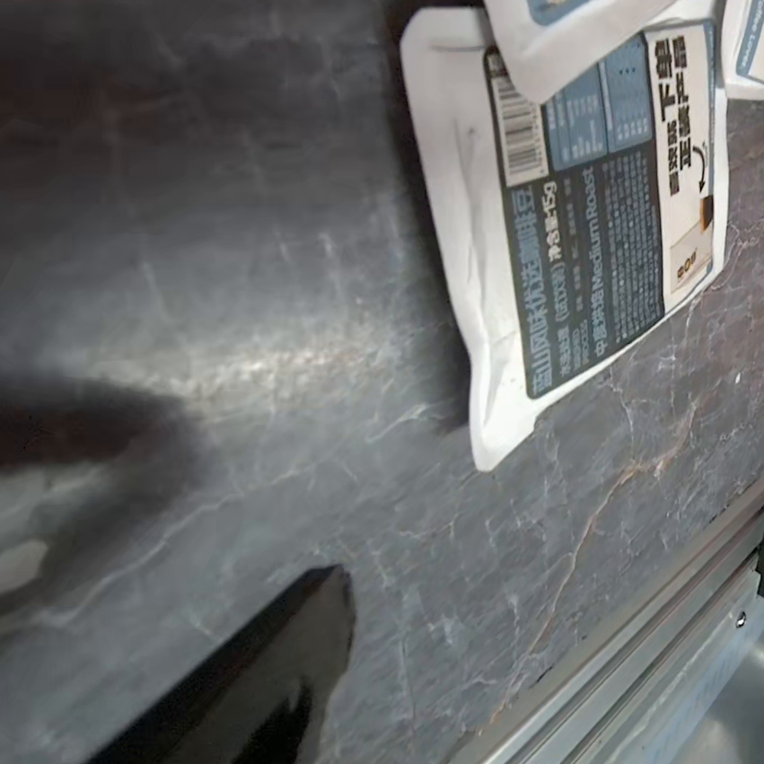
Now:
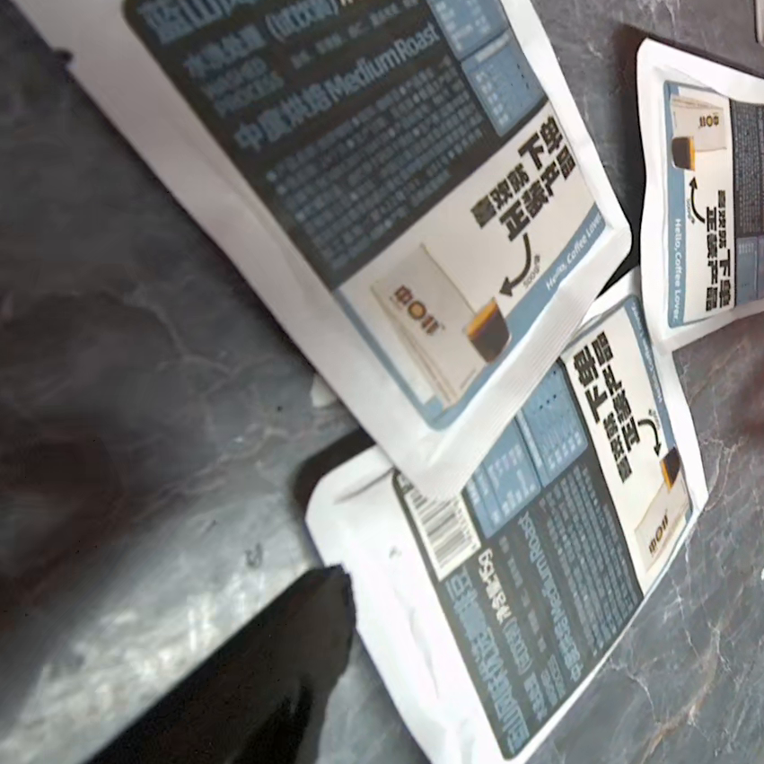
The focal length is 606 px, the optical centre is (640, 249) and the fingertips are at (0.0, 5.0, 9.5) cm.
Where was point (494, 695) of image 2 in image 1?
[531, 327]
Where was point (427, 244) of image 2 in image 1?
out of view
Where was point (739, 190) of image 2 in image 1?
out of view
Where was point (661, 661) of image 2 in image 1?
[648, 405]
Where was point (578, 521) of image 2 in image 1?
[630, 205]
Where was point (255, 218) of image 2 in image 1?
out of view
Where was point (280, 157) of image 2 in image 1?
out of view
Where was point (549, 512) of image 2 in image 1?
[609, 180]
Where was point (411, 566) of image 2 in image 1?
[485, 156]
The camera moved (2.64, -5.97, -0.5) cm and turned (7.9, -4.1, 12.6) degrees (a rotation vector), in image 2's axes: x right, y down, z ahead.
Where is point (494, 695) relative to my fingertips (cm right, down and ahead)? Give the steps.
Match in image 1: (531, 327)
Lens distortion: small, but non-square pixels can throw off triangulation
Depth ≈ 14.6 cm
Right of the camera ≈ -3.5 cm
Down from the camera ≈ 10.1 cm
From the fingertips = (right, down, depth) - fingertips = (-3.5, 10.1, 14.6) - (0.0, 5.0, 9.5) = (-3.5, 5.1, 5.1) cm
Is that point where the fingertips would close? no
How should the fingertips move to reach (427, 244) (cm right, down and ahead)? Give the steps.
Match in image 1: out of view, so can't triangulate
Depth ≈ 13.3 cm
Right of the camera = (x - centre x) * depth / focal length = (427 - 640) * 13.3 / 606 = -4.7 cm
Down from the camera = (y - centre y) * depth / focal length = (244 - 249) * 13.3 / 606 = -0.1 cm
From the fingertips = (right, down, depth) - fingertips = (-4.7, -0.1, 13.3) - (0.0, 5.0, 9.5) = (-4.7, -5.1, 3.8) cm
Is that point where the fingertips would close? no
